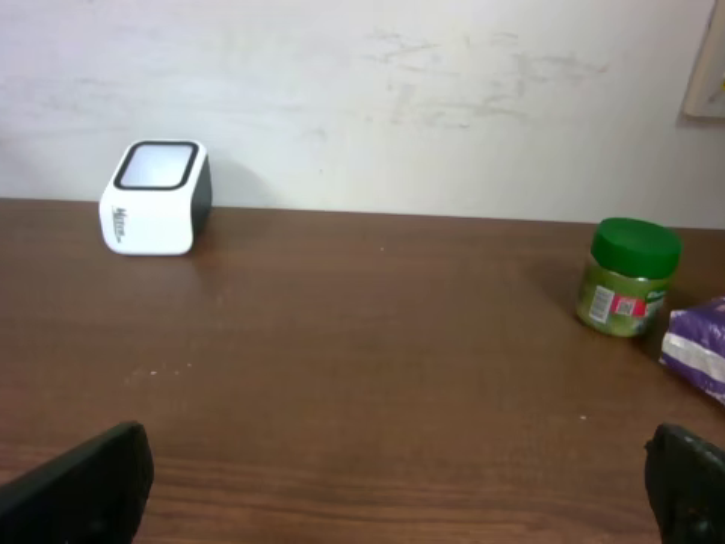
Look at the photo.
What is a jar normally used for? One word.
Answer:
Storage
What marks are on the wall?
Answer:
Faint grey scuffs
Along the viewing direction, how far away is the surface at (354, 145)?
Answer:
Its depth is about 589 millimeters.
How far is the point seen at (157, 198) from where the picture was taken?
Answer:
500 millimeters, roughly.
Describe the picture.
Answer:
A brown wooden surface against a scuffed white wall holds a small white cube-like device on the left, with a green-lidded jar and part of a purple and white packet on the right, and dark gripper tips in the lower corners.
